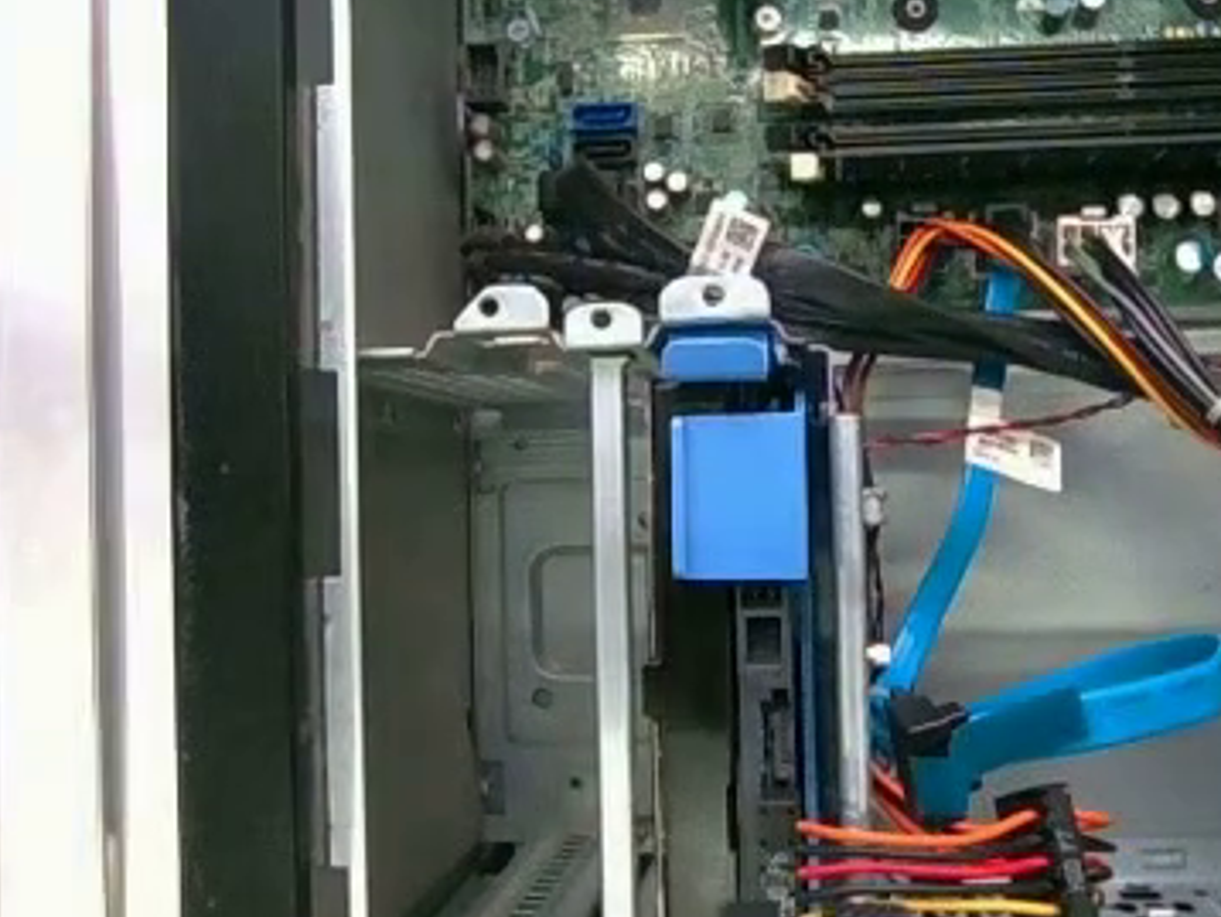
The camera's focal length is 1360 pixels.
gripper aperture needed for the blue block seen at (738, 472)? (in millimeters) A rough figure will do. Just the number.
21
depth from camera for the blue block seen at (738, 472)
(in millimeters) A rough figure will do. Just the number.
213
